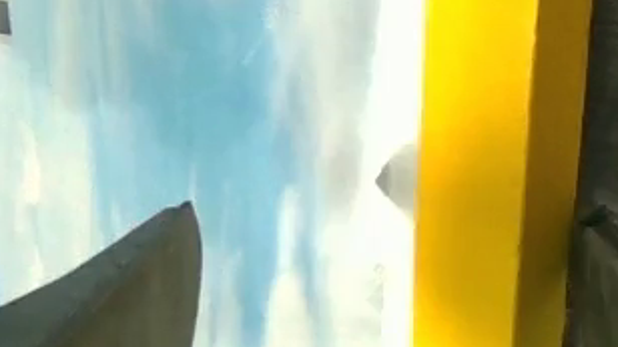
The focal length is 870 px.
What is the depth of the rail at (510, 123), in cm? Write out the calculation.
Physical size ≈ 2.7 cm
Edge pixels: (422, 118), (582, 128)
Size in pixels = √((582 − 422)² + (128 − 118)²) = 160 px
Depth = focal length × physical size / size in pixels = 870 × 2.7 / 160 = 14.7 cm
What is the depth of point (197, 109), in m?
0.20
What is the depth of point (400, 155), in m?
0.17
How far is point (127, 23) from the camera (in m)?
0.21
